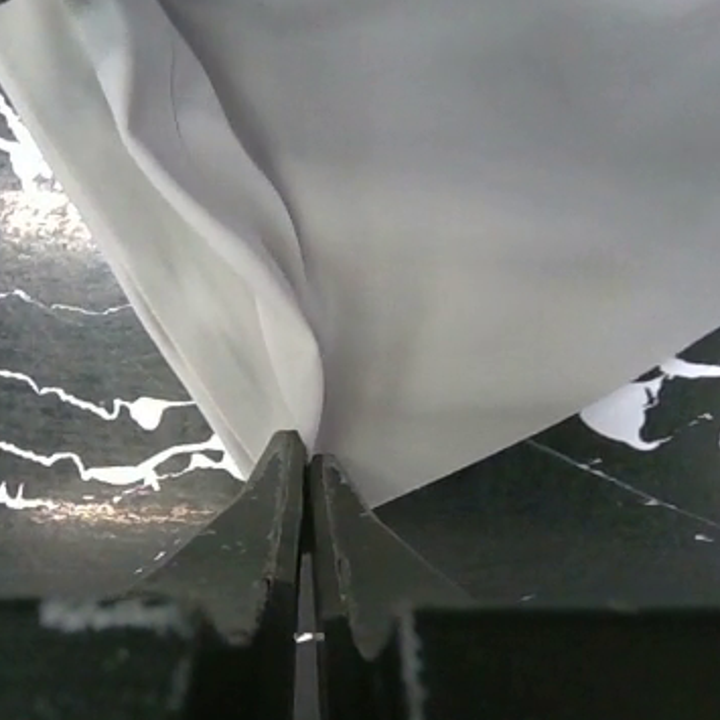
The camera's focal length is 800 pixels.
The TCP must translate sideways to align with the underwear at (x=530, y=134), by 43 millimeters right.
The along-axis distance from the fingertips to the underwear at (x=530, y=134) works out to 50 millimeters.
